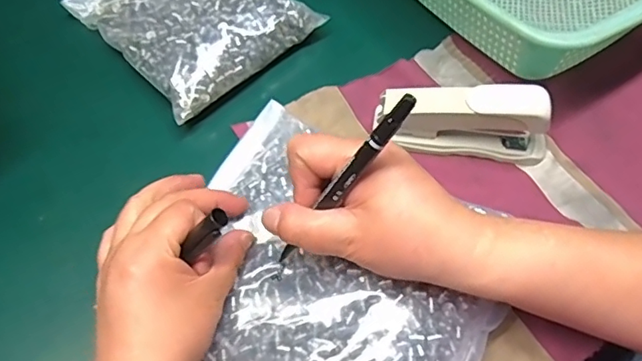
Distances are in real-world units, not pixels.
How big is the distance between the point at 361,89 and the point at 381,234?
186mm

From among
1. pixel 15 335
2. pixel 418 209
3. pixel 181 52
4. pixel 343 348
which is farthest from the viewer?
pixel 181 52

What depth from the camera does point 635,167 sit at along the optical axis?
1.245ft

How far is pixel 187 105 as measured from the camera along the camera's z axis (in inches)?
15.57

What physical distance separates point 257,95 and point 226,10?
0.237ft

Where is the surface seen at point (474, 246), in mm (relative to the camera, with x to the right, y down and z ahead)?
(78, 33, 266)

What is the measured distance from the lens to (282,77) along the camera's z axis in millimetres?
453

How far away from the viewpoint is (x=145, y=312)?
10.36 inches

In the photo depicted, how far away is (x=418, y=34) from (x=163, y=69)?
211mm

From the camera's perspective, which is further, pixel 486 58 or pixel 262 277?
pixel 486 58

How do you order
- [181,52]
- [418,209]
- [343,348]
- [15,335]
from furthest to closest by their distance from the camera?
1. [181,52]
2. [15,335]
3. [343,348]
4. [418,209]

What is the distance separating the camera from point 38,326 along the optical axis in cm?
35.3

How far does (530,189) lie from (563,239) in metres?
0.108

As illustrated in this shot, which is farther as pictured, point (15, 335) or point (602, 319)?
point (15, 335)

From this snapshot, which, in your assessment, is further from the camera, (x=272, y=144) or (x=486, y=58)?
(x=486, y=58)

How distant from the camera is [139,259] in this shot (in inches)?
10.53

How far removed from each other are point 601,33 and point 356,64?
188 millimetres

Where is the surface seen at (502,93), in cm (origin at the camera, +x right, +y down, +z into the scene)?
(12.3, -5.9, 35.8)

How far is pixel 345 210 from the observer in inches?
10.82

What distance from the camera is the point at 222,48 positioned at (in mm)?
405

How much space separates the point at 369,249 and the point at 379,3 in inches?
10.77

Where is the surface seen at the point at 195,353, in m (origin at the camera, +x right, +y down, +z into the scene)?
(-0.067, 0.092, 0.281)

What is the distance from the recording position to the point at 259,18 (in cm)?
41.7
